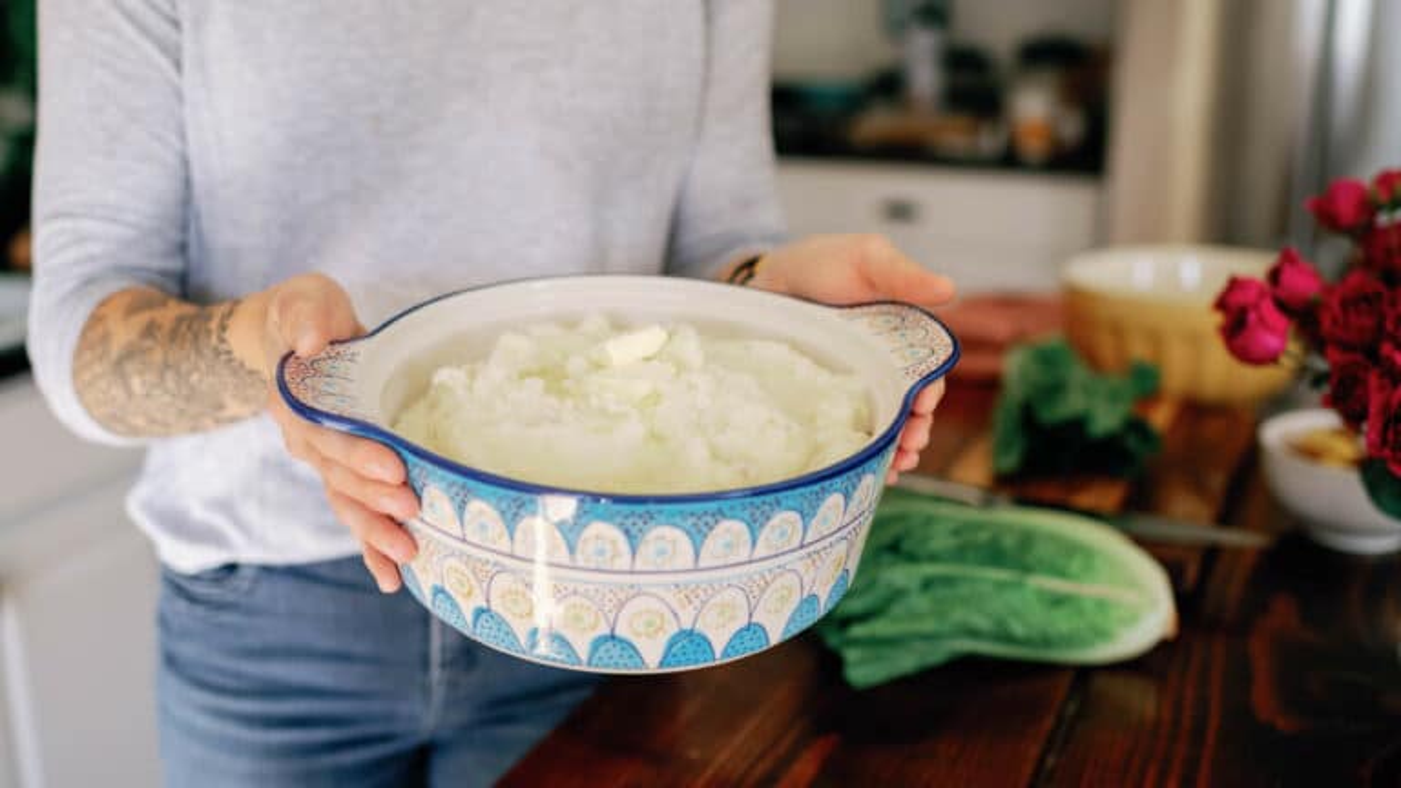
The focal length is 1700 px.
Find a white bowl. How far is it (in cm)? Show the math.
Location: (628, 539)
Edges: (283, 396), (880, 489)
Size in pixels = sqrt((880 - 283)^2 + (489 - 396)^2) = 604 px
Real size ≈ 27.2 cm
Depth = focal length * real size / size in pixels = 1700 * 27.2 / 604 = 76.6 cm
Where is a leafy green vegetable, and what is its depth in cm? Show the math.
Location: (995, 590)
Edges: (819, 626), (1170, 590)
Size in pixels = sqrt((1170 - 819)^2 + (626 - 590)^2) = 353 px
Real size ≈ 21.5 cm
Depth = focal length * real size / size in pixels = 1700 * 21.5 / 353 = 103.5 cm
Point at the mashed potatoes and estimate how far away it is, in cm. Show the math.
Location: (639, 409)
Edges: (405, 409), (869, 413)
Size in pixels = sqrt((869 - 405)^2 + (413 - 409)^2) = 464 px
Real size ≈ 22.3 cm
Depth = focal length * real size / size in pixels = 1700 * 22.3 / 464 = 81.7 cm
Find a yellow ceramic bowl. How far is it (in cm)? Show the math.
Location: (1166, 318)
Edges: (1066, 270), (1292, 374)
Size in pixels = sqrt((1292 - 1066)^2 + (374 - 270)^2) = 249 px
Real size ≈ 21.2 cm
Depth = focal length * real size / size in pixels = 1700 * 21.2 / 249 = 144.7 cm
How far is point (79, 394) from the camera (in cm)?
94.9
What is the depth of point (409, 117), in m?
1.020
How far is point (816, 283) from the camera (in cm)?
97.0
